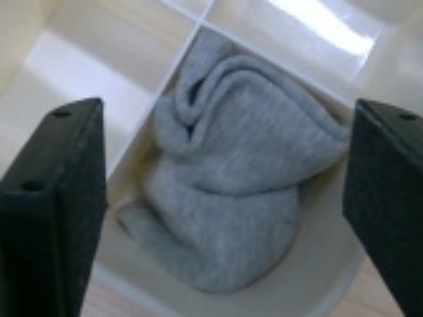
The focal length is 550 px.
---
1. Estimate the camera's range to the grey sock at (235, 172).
153 mm
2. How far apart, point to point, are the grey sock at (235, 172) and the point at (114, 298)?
73 mm
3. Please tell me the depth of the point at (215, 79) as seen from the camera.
149 mm
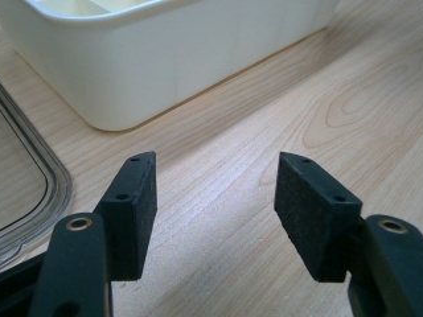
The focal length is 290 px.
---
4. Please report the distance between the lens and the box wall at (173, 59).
174 mm
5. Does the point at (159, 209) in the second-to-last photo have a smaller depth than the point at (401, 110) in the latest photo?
yes
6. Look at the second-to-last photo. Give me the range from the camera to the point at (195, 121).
151 mm
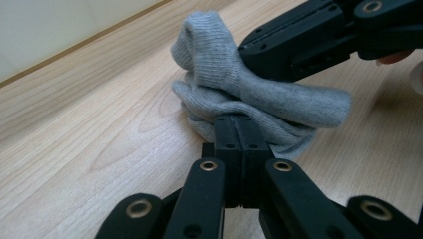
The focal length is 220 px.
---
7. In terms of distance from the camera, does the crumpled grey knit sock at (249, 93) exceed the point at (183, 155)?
no
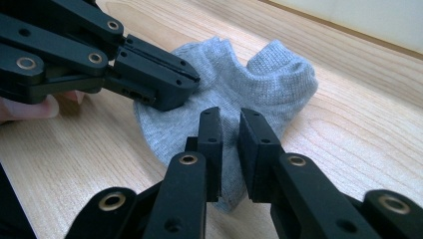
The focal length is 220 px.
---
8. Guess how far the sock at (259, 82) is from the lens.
90 mm
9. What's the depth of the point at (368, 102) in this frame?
125 mm
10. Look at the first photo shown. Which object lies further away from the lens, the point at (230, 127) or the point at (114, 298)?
the point at (114, 298)
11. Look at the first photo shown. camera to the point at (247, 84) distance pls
149 mm
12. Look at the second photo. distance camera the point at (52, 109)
198 mm
